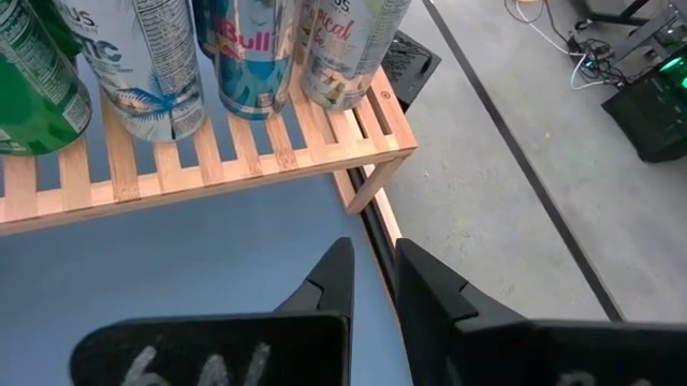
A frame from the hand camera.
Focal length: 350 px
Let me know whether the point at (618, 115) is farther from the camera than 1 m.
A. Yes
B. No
A

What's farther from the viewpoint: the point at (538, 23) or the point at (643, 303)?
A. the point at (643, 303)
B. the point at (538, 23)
B

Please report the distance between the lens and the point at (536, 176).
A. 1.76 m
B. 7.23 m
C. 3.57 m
A

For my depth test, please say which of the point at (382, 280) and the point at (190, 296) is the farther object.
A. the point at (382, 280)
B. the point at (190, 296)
A

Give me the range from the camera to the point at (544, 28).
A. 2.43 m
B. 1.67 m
A

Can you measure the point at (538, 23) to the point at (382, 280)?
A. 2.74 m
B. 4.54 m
A

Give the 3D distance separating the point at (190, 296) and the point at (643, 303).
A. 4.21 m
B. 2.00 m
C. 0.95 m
B

